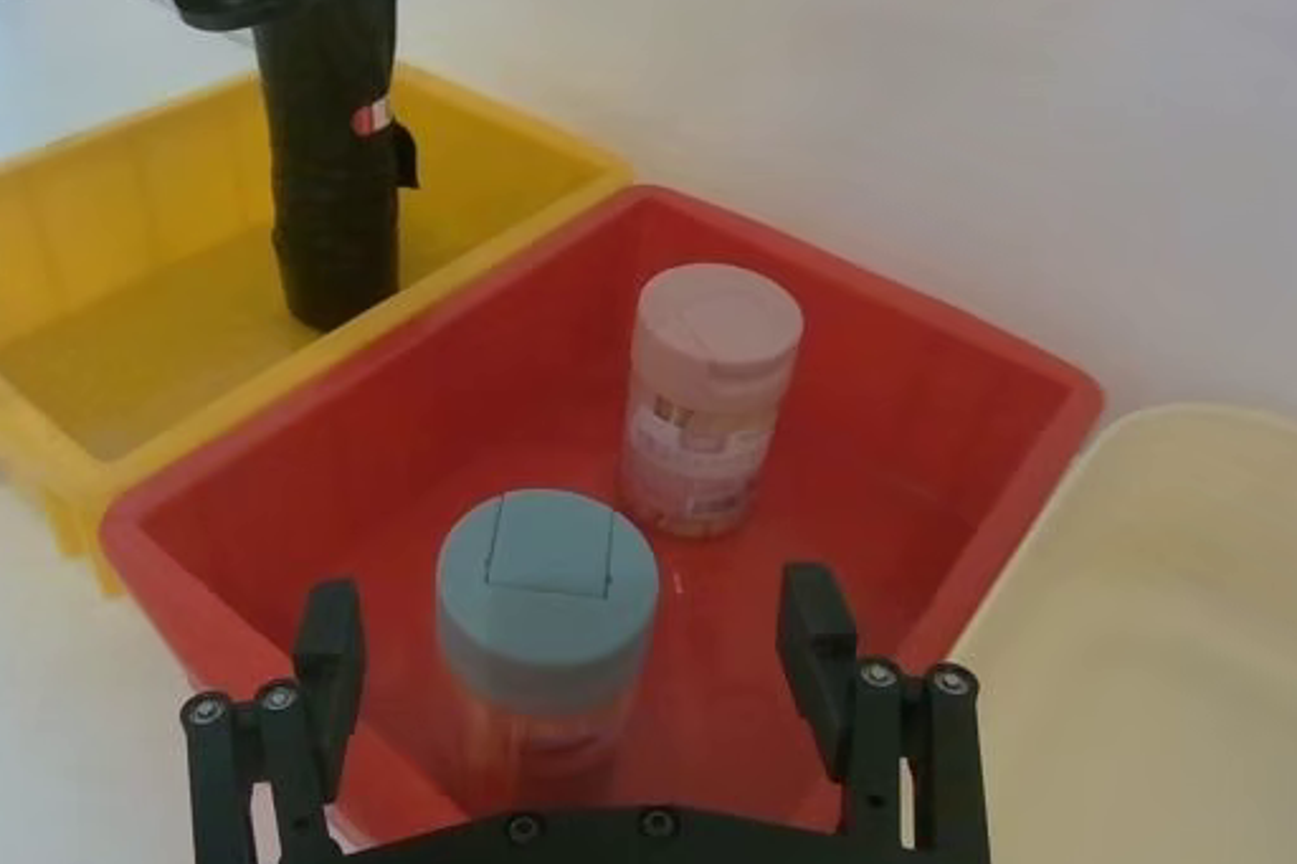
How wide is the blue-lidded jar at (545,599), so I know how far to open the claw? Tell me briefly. About 45 mm.
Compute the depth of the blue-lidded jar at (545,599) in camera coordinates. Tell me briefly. 213 mm.
